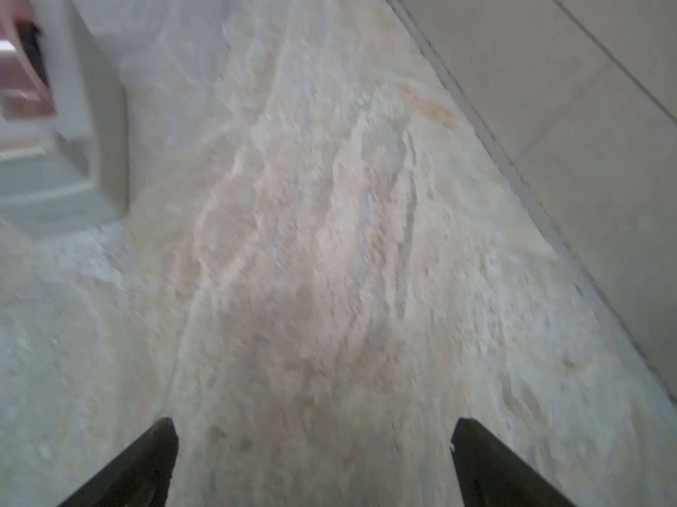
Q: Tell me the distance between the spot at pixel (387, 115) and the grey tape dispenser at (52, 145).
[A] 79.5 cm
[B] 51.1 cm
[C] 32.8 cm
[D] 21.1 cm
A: D
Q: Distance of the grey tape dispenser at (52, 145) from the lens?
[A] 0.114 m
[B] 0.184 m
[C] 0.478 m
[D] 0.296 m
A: A
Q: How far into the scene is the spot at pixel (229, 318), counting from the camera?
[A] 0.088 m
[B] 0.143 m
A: B
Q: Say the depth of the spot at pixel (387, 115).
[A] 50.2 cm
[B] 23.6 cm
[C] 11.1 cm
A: B
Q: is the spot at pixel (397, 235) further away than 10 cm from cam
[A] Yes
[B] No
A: A
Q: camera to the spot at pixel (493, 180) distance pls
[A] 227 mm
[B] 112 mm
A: A
